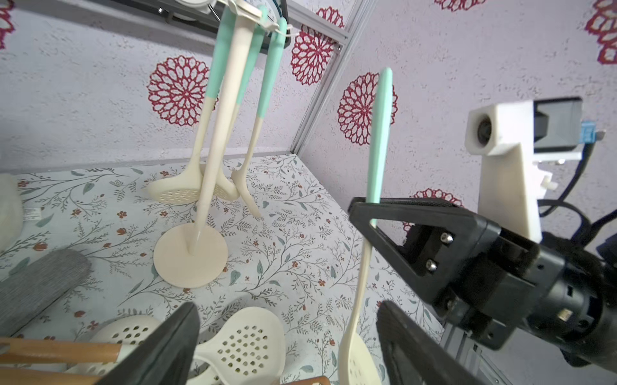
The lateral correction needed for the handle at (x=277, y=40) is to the left.
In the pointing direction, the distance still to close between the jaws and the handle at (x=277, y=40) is 8.3 in.
